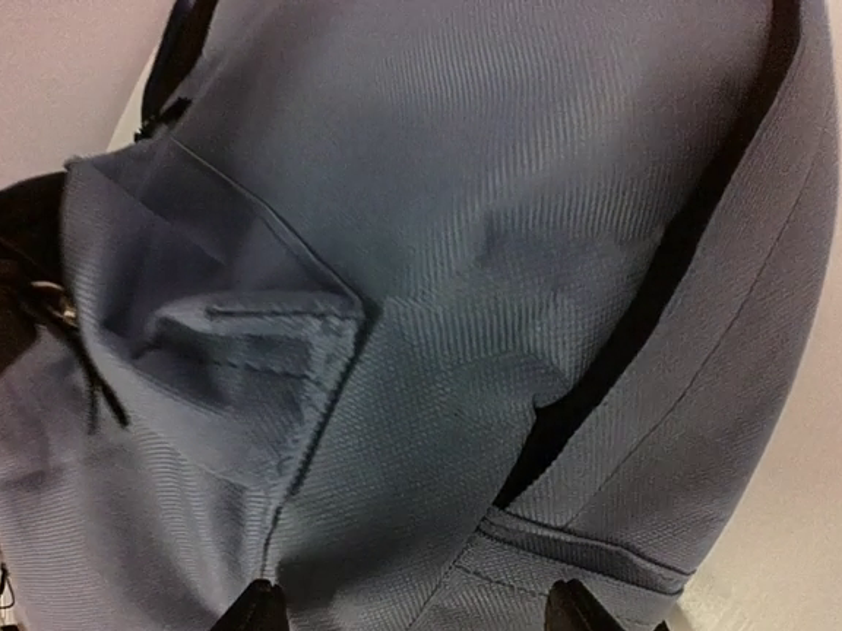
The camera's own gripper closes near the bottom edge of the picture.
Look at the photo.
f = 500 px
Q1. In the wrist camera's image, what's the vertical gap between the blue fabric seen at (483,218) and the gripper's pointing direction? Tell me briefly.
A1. Just 72 mm up.

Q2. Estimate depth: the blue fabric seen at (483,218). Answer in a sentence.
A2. I'd estimate 78 mm.

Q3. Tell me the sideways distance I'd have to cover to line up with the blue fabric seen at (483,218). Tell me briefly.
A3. Probably 6 mm to the right.

